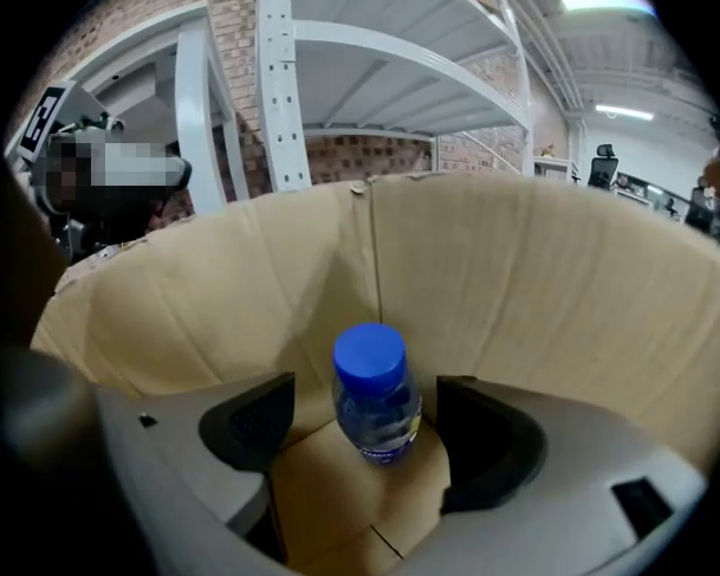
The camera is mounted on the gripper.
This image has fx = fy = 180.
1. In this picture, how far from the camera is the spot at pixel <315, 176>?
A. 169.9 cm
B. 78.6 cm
B. 78.6 cm
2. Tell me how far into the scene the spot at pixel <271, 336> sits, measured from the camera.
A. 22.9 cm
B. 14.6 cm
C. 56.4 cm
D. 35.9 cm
B. 14.6 cm
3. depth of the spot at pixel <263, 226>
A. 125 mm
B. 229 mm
A. 125 mm
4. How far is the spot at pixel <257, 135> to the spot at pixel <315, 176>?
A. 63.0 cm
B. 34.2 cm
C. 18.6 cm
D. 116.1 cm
B. 34.2 cm
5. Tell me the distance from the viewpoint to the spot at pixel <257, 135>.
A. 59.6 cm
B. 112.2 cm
A. 59.6 cm
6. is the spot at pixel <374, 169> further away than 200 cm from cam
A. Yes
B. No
B. No
